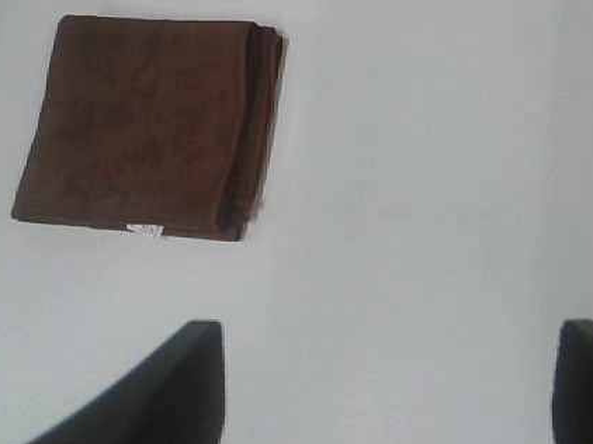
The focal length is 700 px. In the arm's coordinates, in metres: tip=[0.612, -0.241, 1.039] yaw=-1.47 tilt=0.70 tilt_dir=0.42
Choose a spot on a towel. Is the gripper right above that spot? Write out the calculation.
Towel: pixel (152, 128)
Spot straight below the gripper: (511, 392)
Gap right in the image ≈ -0.232 m
Gap up in the image ≈ 0.174 m
Image right, in the arm's axes = (cos(yaw), sin(yaw)) = (cos(-1.47), sin(-1.47)) = (0.101, -0.995)
Image up, in the arm's axes = (-sin(yaw), cos(yaw)) = (0.995, 0.101)
Move = gap right · image right + gap up · image up = -0.232 · (0.101, -0.995) + 0.174 · (0.995, 0.101) = (0.150, 0.248) m
Goal = tip + move = (0.612, -0.241) + (0.150, 0.248) = (0.762, 0.007) m
Distance to move = √(0.150² + 0.248²) = 0.290 m
Lined up (within 0.02 m)? 0.290 ≥ 0.02, so no
